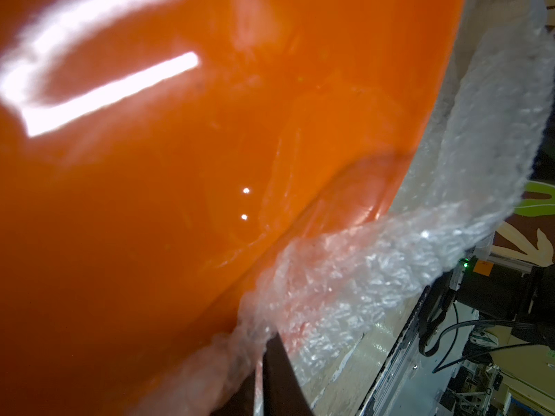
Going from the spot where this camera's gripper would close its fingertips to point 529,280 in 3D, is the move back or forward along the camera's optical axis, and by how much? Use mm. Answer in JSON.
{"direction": "forward", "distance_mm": 199}

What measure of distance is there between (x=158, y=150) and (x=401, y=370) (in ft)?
1.152

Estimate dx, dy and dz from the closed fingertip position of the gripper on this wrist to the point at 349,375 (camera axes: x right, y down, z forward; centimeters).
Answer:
(6.2, 7.1, 9.0)

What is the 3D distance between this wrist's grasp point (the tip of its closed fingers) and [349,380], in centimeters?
13.5

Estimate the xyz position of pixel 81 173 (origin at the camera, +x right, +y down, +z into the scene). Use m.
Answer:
(-0.040, -0.007, 0.045)

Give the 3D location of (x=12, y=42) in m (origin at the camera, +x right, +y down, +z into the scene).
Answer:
(-0.045, -0.027, 0.036)

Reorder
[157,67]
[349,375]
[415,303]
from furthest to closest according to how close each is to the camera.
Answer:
[415,303] → [349,375] → [157,67]

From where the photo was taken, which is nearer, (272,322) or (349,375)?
(272,322)

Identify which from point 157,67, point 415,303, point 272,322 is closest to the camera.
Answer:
point 157,67

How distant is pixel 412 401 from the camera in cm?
37.8

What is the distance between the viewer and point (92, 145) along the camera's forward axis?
4.4cm

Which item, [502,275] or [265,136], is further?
[502,275]

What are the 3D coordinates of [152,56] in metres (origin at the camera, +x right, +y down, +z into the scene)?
(-0.025, -0.029, 0.045)

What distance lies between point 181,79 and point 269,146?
26mm

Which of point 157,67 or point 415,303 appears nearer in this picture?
point 157,67

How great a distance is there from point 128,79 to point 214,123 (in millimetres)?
19

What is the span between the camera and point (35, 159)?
0.133ft

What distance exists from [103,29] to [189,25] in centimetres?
1.6

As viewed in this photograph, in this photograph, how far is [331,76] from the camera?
66 mm

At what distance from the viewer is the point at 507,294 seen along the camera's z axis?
300 millimetres

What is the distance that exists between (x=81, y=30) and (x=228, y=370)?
0.084 meters

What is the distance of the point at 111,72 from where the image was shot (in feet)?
0.140

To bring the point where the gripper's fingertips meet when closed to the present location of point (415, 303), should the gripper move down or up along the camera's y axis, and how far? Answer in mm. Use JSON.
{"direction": "down", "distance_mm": 52}

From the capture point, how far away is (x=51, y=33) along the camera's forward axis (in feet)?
0.124

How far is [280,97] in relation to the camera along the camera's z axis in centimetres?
6.0

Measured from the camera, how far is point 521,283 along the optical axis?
296 mm

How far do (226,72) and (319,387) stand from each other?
0.177 meters
